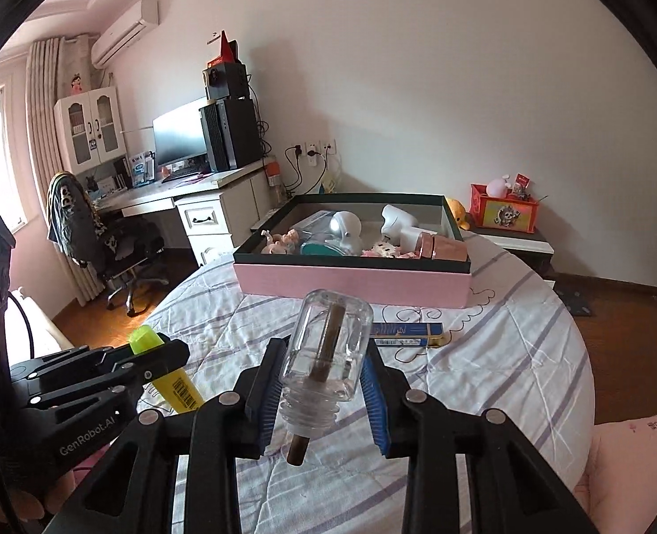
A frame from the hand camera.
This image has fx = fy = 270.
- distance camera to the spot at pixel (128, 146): 1743 mm.
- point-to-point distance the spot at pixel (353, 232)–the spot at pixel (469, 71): 1310 mm.
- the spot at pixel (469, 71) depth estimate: 968 mm.
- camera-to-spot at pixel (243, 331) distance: 284 mm.
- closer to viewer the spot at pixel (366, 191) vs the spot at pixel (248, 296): The spot at pixel (248, 296).
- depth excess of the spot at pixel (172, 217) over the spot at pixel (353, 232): 1644 mm.
